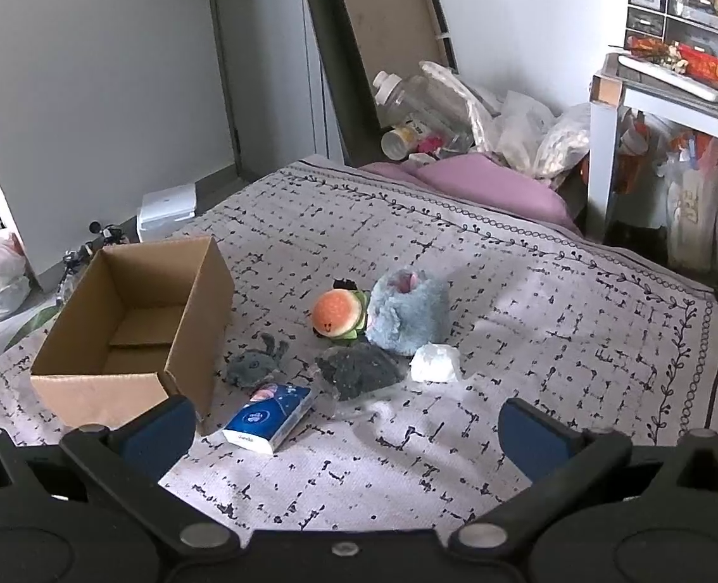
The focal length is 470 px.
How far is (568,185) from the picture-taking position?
0.797 m

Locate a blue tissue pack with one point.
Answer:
(269, 417)

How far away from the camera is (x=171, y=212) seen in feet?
4.659

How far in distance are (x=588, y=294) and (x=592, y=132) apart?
0.251 m

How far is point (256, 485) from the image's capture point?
358mm

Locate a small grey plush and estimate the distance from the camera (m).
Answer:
(256, 363), 0.459 m

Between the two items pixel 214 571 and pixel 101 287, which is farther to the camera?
pixel 101 287

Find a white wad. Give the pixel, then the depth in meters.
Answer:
[435, 363], 0.421 meters

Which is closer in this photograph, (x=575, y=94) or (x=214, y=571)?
(x=214, y=571)

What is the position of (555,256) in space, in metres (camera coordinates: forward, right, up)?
(0.568, 0.252, 0.045)

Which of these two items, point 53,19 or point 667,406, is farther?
point 53,19

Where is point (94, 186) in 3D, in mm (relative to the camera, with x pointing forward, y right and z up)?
(1391, -894, 355)

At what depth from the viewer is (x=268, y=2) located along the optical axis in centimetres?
131.6

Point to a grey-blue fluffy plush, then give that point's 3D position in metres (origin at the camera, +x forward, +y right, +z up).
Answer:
(408,308), at (0.450, 0.047, -0.016)

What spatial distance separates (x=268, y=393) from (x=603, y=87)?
53.7 cm

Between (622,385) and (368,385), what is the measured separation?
25.5 cm

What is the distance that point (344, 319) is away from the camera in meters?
0.464

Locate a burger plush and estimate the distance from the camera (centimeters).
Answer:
(335, 313), 46.9 centimeters

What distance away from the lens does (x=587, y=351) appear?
0.444 m

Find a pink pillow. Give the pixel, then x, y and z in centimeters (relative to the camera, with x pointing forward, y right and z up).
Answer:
[491,185], at (73.8, 21.6, 17.3)

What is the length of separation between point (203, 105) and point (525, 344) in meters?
1.575

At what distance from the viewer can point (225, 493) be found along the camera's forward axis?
13.92 inches

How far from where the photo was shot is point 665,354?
430 millimetres
